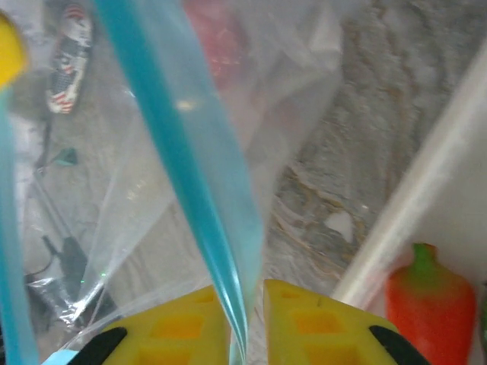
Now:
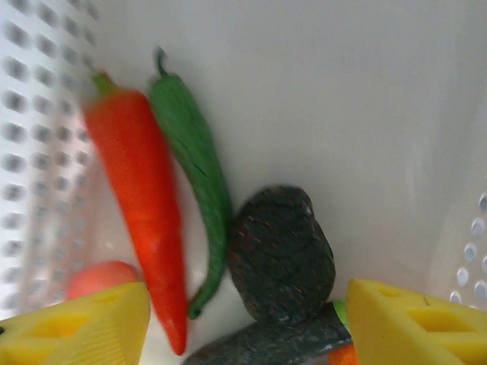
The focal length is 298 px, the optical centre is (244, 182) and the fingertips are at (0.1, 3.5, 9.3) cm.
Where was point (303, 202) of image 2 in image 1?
out of view
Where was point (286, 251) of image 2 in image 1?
out of view
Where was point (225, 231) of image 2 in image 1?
out of view
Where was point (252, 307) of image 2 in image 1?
out of view
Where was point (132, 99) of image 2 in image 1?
[461, 292]
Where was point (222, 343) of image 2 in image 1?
out of view
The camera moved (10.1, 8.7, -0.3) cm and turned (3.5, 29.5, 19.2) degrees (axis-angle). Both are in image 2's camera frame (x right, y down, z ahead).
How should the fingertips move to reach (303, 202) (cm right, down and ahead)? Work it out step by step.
Match in image 1: out of view, so can't triangulate
Estimated depth ≈ 15.8 cm
Right of the camera = (x - centre x) × depth / focal length = (303 - 244) × 15.8 / 298 = 3.1 cm
Down from the camera = (y - centre y) × depth / focal length = (202 - 182) × 15.8 / 298 = 1.1 cm
Offset = (right, down, depth) - fingertips = (3.1, 1.1, 15.8) - (0.1, 3.5, 9.3) = (3.0, -2.4, 6.5) cm
Between the fingers? no
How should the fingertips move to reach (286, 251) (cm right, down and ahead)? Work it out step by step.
Match in image 1: out of view, so can't triangulate
Estimated depth ≈ 15.0 cm
Right of the camera = (x - centre x) × depth / focal length = (286 - 244) × 15.0 / 298 = 2.1 cm
Down from the camera = (y - centre y) × depth / focal length = (251 - 182) × 15.0 / 298 = 3.5 cm
Offset = (right, down, depth) - fingertips = (2.1, 3.5, 15.0) - (0.1, 3.5, 9.3) = (2.0, 0.0, 5.7) cm
Between the fingers? no
